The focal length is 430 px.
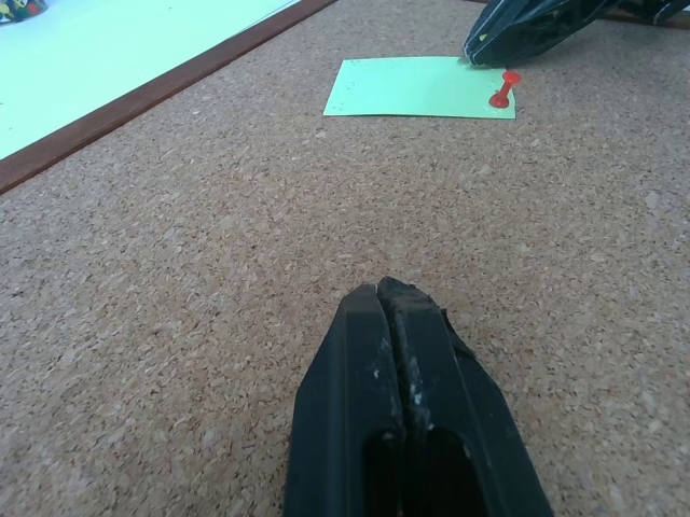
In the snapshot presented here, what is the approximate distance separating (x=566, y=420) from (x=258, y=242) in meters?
0.090

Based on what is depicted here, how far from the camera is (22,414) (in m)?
0.094

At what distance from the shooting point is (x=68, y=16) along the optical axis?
30.9cm

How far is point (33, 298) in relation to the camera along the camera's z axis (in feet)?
0.378

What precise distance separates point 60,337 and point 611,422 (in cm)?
13.0

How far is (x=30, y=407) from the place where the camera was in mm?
95

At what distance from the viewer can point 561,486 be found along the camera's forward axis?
0.260ft

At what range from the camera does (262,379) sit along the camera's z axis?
97mm

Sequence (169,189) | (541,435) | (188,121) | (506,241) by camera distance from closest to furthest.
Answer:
(541,435)
(506,241)
(169,189)
(188,121)

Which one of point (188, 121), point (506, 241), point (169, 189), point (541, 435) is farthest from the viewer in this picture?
point (188, 121)

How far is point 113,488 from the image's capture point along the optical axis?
83mm

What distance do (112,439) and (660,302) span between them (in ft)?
0.432

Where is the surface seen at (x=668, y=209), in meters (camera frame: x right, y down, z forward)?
(0.096, -0.016, 0.125)

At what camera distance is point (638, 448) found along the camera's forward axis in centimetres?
8.3

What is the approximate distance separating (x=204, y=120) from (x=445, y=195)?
10.5 cm

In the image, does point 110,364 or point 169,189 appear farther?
point 169,189

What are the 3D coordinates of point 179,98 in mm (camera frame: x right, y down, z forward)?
(-74, -74, 187)

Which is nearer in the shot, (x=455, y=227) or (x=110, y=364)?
(x=110, y=364)

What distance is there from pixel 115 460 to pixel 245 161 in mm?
103

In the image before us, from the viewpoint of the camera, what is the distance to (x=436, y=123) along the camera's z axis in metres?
0.162

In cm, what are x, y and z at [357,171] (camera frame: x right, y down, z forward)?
(0.4, -3.1, 14.5)

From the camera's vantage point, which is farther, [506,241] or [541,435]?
[506,241]

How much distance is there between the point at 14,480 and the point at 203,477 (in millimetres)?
39
